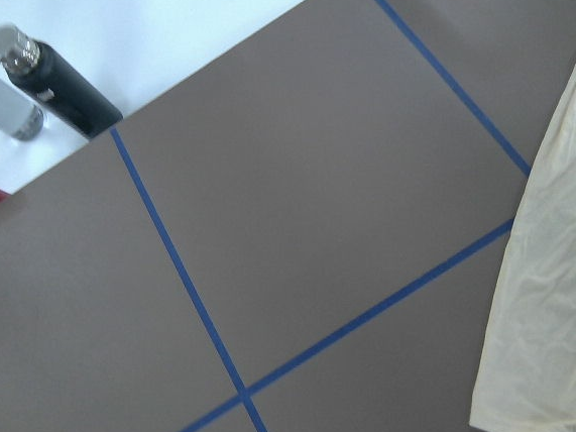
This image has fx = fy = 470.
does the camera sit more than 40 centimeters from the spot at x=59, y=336 yes
